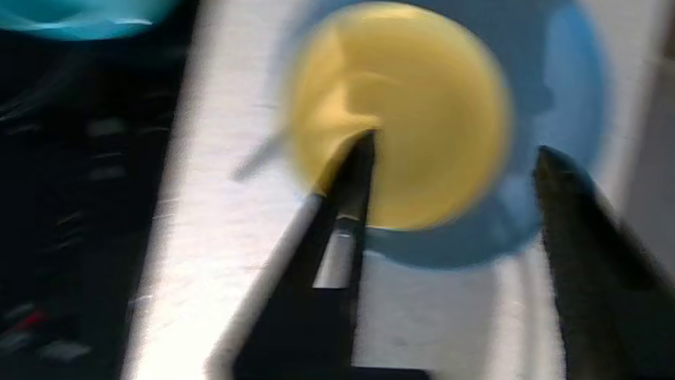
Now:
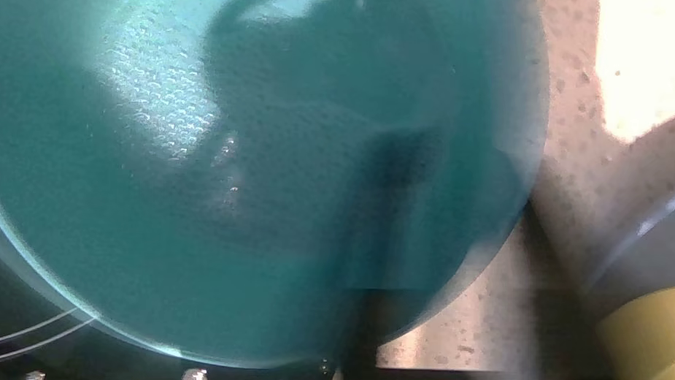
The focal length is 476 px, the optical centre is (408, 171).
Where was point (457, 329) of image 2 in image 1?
[230, 106]
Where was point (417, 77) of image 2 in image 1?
out of view
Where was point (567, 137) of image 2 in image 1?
out of view
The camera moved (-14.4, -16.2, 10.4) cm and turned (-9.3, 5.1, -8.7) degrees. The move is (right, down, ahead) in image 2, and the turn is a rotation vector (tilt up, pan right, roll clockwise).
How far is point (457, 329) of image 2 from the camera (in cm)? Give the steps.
Same point in image 1: (230, 106)
Lens distortion: small
Corrected for the turn = (230, 106) rotated by (9.3, -5.1, 8.7) degrees = (190, -11)
Parallax in y = -11 - 329 = -340 px
Pixels from centre = -11 - 171 = -182 px
Depth = (focal length * move down - pixels from centre * move ahead) / parallax = (476 * (-16.2) - (-182) * 10.4) / (-340) = (-7711.2 - (-1892.8)) / (-340) = -5818.4 / (-340) = 17.1 cm
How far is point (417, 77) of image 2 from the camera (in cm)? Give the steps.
Same point in image 1: out of view, so can't triangulate
Estimated depth ~ 14.0 cm
